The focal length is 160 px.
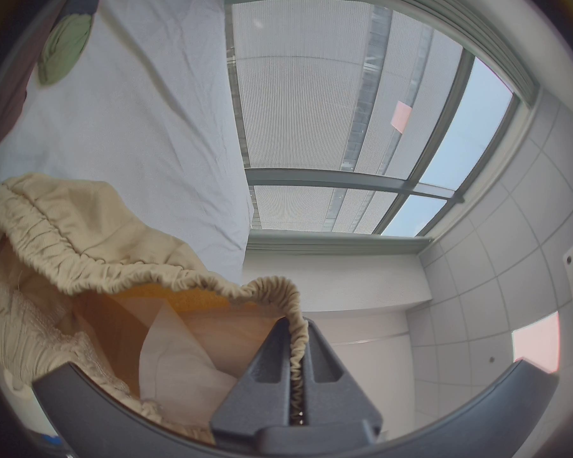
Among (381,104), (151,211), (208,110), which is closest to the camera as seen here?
(151,211)

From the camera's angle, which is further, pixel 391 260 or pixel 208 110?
pixel 391 260

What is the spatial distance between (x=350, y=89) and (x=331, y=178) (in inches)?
28.78

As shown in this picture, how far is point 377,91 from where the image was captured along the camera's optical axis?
0.828 metres

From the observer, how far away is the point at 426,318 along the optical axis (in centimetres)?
184.0

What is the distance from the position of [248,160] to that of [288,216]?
2.409ft

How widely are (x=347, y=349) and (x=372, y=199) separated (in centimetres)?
223.2

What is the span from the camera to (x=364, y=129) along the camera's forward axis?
1082 millimetres

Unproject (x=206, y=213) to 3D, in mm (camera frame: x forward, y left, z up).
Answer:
(683, 351, 69)

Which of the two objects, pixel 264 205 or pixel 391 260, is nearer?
pixel 264 205

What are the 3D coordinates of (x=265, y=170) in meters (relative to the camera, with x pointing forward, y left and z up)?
(1.433, 0.188, 0.531)

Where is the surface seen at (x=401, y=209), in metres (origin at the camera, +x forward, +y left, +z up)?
(1.759, -1.418, 0.247)

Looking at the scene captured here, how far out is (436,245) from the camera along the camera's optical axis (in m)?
1.899

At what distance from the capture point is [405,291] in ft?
6.331

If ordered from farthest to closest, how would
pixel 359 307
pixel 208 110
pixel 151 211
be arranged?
1. pixel 359 307
2. pixel 208 110
3. pixel 151 211

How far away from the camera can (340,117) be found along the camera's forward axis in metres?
1.030

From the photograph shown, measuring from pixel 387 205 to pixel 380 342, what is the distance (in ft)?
7.189

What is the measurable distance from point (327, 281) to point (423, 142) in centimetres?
186.5

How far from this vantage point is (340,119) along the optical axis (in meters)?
1.042

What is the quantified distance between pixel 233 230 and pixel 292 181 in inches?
26.04

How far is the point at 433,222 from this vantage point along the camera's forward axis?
6.258 feet

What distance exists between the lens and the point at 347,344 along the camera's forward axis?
2122mm
